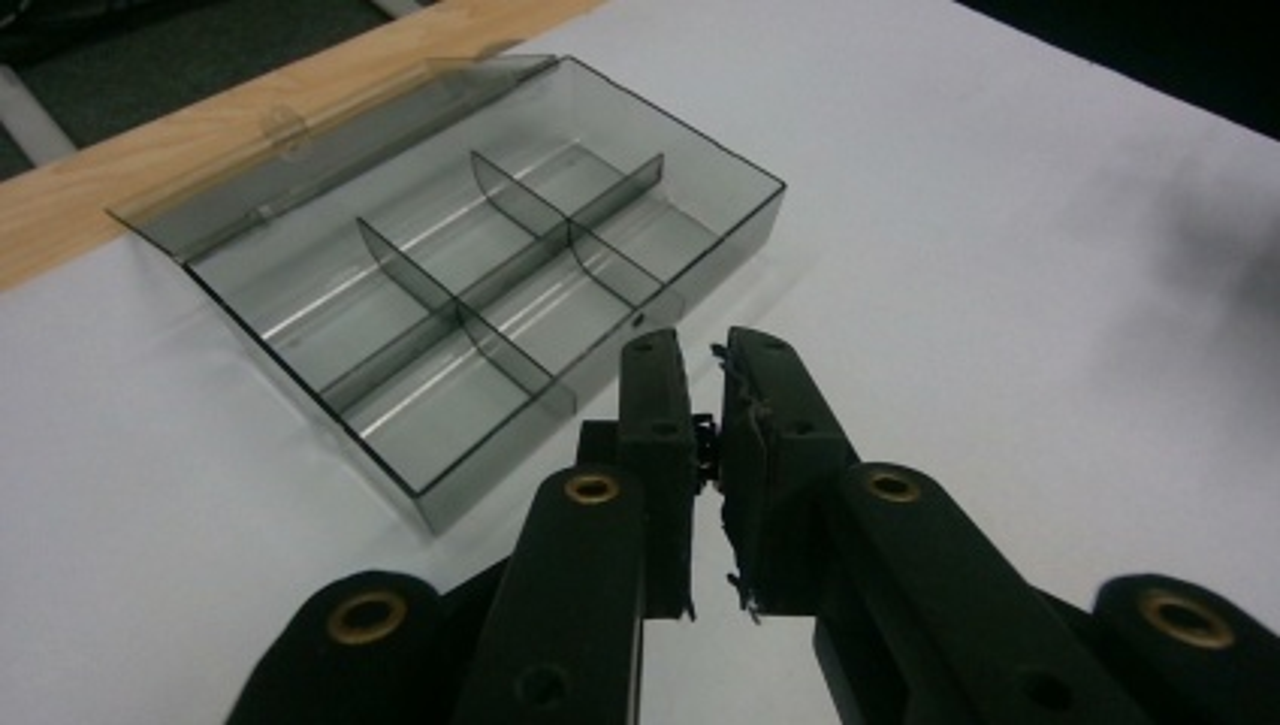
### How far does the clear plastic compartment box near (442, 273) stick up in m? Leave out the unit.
0.045

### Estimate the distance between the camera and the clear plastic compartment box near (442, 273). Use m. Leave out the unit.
0.273

